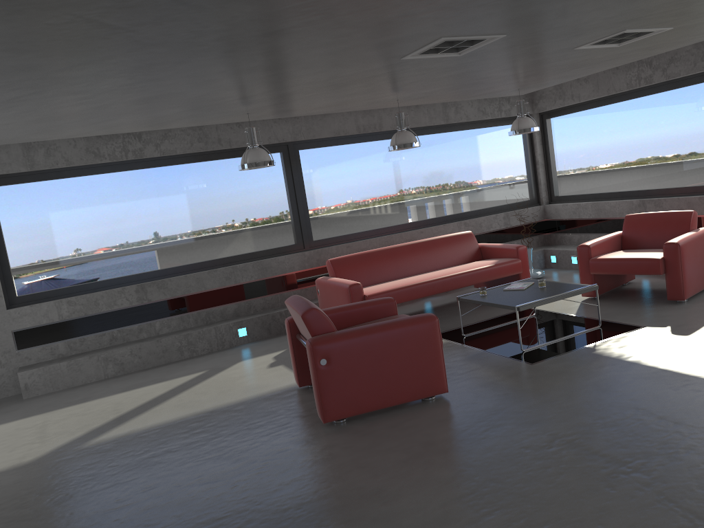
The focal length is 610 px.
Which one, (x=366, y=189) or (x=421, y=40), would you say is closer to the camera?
(x=421, y=40)

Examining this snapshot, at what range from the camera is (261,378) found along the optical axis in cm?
607

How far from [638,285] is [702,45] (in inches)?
116

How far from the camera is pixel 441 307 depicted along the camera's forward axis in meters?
8.03

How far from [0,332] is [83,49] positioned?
482cm

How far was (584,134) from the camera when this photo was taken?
930cm

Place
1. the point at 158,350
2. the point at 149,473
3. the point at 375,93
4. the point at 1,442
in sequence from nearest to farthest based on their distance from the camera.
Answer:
the point at 149,473
the point at 1,442
the point at 375,93
the point at 158,350

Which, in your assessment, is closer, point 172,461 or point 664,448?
point 664,448

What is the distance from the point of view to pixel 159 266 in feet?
25.1

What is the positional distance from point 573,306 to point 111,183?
5.66 meters

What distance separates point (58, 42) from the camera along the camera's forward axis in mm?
2994

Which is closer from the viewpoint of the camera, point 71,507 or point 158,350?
point 71,507

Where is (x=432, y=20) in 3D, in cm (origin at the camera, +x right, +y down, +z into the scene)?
(48, -147, 368)

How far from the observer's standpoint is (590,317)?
21.2 ft

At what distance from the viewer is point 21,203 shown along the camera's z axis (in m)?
6.97

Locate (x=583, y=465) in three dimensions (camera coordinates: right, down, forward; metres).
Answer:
(1.30, 1.13, 3.43)

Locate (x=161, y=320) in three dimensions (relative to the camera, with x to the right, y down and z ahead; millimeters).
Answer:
(-2362, 694, 7547)

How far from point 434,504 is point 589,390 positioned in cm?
182

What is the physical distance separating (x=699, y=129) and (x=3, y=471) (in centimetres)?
831

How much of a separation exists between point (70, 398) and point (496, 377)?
439 centimetres

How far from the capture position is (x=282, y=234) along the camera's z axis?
832cm

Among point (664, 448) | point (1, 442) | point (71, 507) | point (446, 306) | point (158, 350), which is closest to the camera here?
point (664, 448)

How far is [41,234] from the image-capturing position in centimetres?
707
